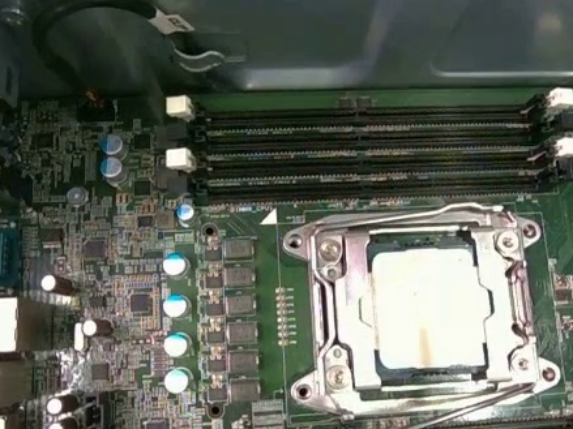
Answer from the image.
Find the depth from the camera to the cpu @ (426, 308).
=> That's 18.7 cm.
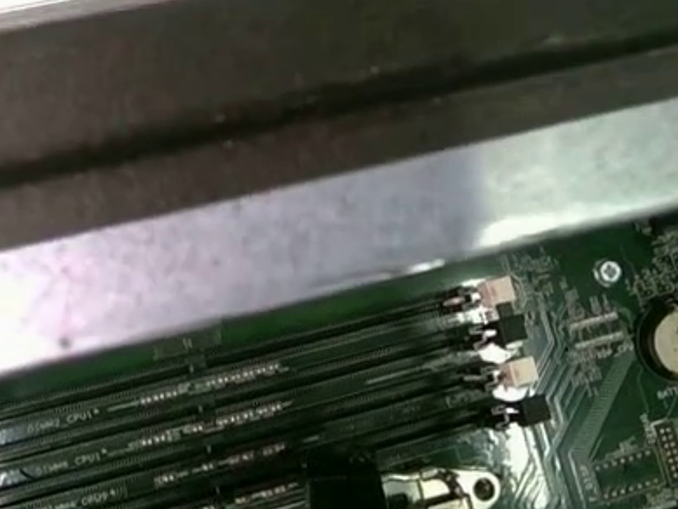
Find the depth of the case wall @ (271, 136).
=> That's 3.9 cm.
